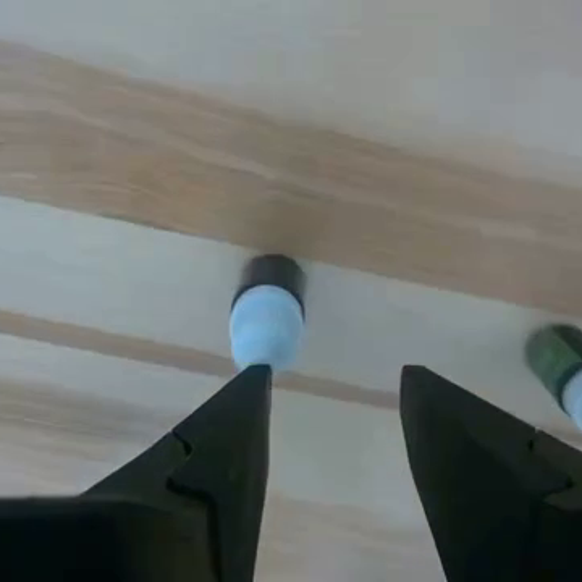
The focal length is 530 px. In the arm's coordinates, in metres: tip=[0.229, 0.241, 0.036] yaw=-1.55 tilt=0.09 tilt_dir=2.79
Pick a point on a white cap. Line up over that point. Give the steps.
White cap: pixel (265, 316)
Going straight down, the gripper lands at: (326, 282)
Gap right in the image ≈ -0.015 m
Gap up in the image ≈ 0.006 m (measured parallel to the ground, though from here the point appears below the landing spot)
Image right, in the arm's axes = (cos(yaw), sin(yaw)) = (cos(-1.55), sin(-1.55)) = (0.021, -1.000)
Image up, in the arm's axes = (-sin(yaw), cos(yaw)) = (1.000, 0.021)
Move = gap right · image right + gap up · image up = -0.015 · (0.021, -1.000) + 0.006 · (1.000, 0.021) = (0.006, 0.015) m
Goal = tip + move = (0.229, 0.241) + (0.006, 0.015) = (0.235, 0.256) m
Distance to move = √(0.006² + 0.015²) = 0.016 m
Lined up before moving (within 0.02 m)? 0.016 < 0.02, so yes
